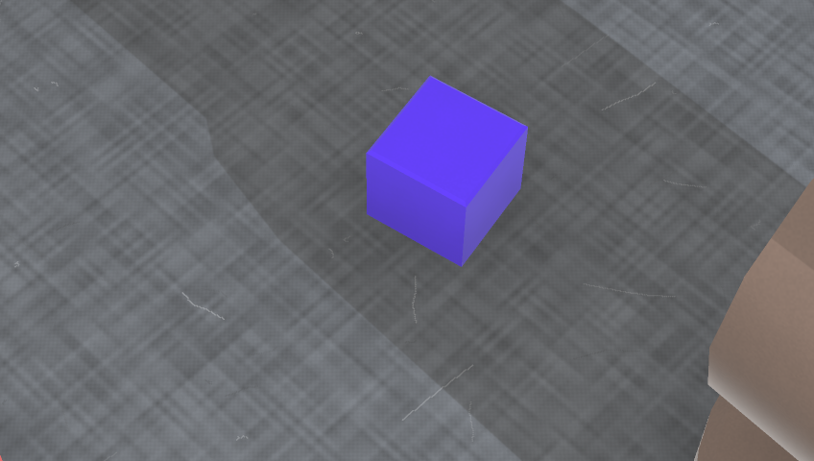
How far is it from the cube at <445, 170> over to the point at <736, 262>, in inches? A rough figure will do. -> 4 inches
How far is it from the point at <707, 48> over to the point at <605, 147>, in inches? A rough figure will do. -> 2 inches
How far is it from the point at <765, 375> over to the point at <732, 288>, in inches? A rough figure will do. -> 6 inches
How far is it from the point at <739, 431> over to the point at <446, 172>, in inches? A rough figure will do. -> 4 inches
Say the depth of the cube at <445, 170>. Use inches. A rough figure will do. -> 19 inches
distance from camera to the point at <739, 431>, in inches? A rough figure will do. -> 17 inches
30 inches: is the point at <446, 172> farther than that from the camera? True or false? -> False
